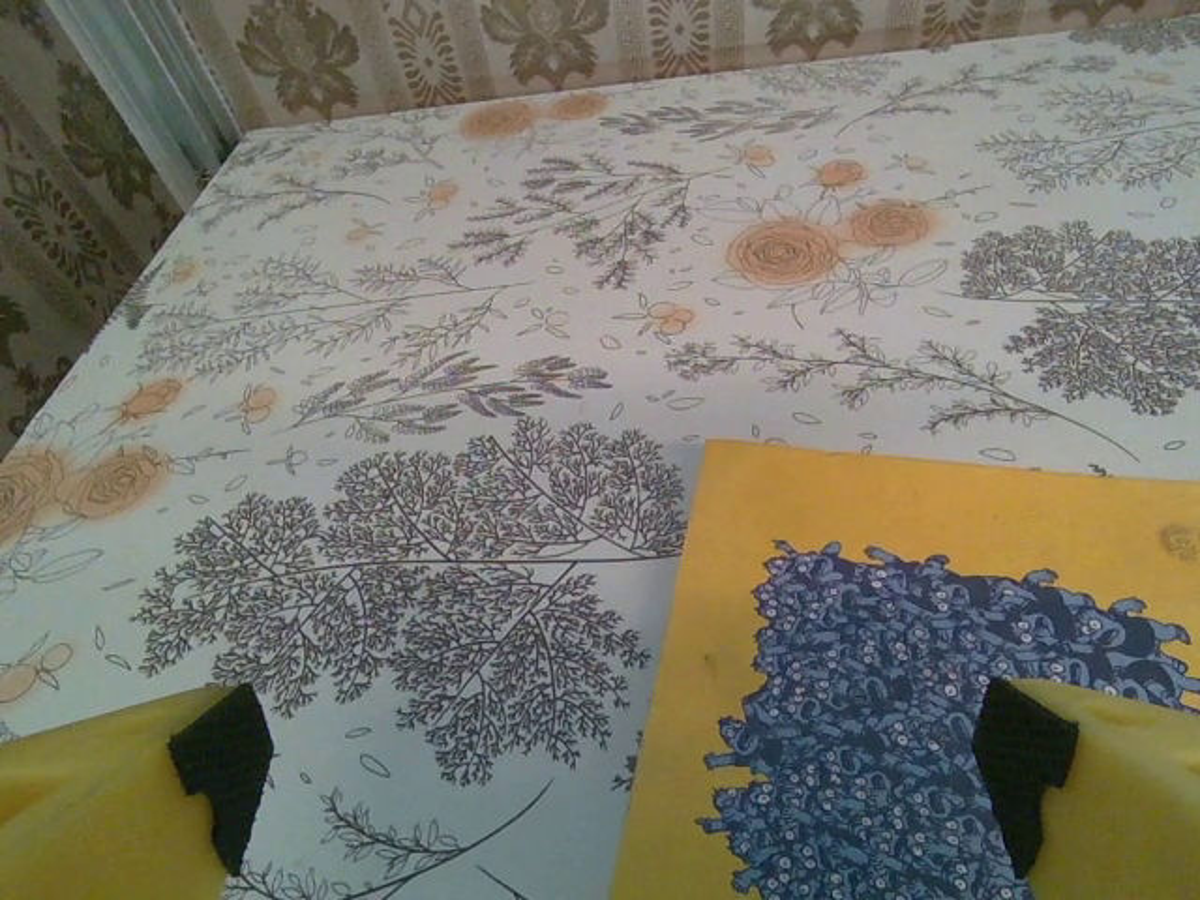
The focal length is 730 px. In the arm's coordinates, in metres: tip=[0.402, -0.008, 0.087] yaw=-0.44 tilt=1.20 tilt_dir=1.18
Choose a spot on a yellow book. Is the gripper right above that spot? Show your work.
Yellow book: pixel (900, 655)
Where the gripper would land: (660, 841)
Error right in the picture ≈ 0.051 m
Error up in the picture ≈ 0.032 m
Picture right, in the arm's axes = (cos(yaw), sin(yaw)) = (cos(-0.44), sin(-0.44)) = (0.905, -0.426)
Picture up, in the arm's axes = (-sin(yaw), cos(yaw)) = (0.426, 0.905)
Move = error right * picture right + error up * picture up = 0.051 * (0.905, -0.426) + 0.032 * (0.426, 0.905) = (0.060, 0.007) m
Goal = tip + move = (0.402, -0.008) + (0.060, 0.007) = (0.462, -0.001) m
Length of the move = sqrt(0.060^2 + 0.007^2) = 0.060 m
Lined up (within 0.02 m)? 0.060 >= 0.02, so no
